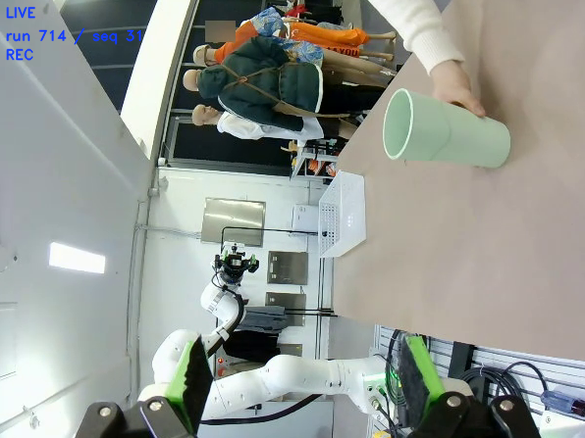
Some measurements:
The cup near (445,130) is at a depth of 0.4 m.
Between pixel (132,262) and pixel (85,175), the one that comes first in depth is pixel (85,175).
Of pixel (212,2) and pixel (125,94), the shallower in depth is pixel (125,94).
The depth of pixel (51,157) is 1.9 m.
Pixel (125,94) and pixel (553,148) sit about 4.4 m from each other.
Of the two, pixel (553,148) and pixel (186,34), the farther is pixel (186,34).
